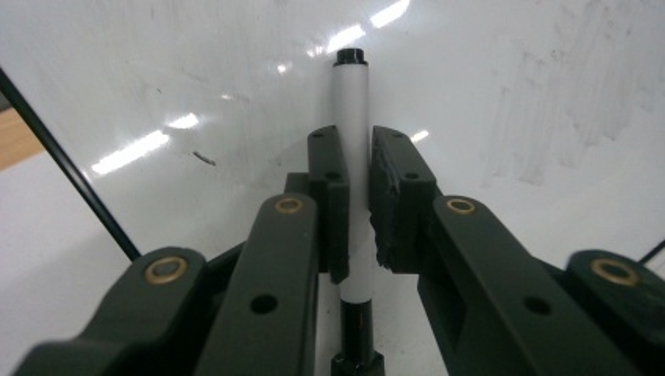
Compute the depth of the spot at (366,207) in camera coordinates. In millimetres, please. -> 102 mm
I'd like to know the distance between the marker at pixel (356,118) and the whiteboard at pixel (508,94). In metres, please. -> 0.067 m
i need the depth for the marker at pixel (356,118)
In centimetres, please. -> 9.6 cm
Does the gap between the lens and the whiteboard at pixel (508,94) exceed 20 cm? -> No
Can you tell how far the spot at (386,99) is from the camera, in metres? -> 0.111 m
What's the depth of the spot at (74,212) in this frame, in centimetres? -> 23.1 cm
